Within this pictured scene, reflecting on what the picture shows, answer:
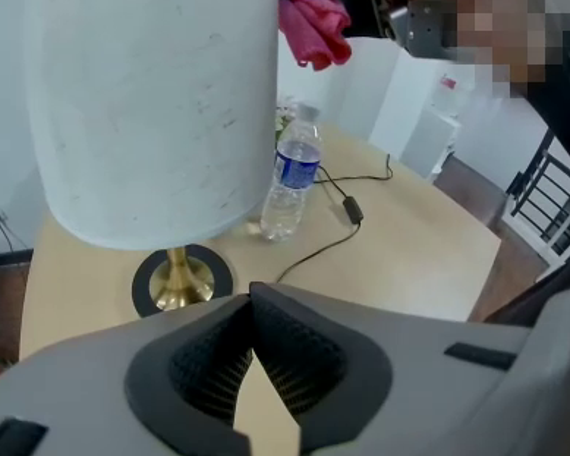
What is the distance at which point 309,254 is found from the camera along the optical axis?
1.271 feet

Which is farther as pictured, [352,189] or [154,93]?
[352,189]

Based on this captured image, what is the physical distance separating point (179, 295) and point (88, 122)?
239mm

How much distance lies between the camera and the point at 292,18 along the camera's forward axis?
0.336 ft

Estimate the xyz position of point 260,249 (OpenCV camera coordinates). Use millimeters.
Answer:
(-40, 37, 369)

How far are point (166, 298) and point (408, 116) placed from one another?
160.8 centimetres

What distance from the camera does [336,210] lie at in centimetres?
48.6

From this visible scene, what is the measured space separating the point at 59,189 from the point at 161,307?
0.710ft

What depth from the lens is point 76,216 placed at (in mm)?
71

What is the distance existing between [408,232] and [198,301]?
44.9 centimetres

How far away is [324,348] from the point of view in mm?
75

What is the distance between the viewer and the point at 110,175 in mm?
62

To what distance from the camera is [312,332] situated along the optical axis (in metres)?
0.079

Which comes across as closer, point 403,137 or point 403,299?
point 403,299

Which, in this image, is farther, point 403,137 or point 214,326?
point 403,137

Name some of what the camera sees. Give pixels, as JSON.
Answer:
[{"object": "water bottle", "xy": [289, 172]}]

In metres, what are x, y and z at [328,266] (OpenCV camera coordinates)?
(0.074, 0.065, 0.380)

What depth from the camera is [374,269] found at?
0.397 metres
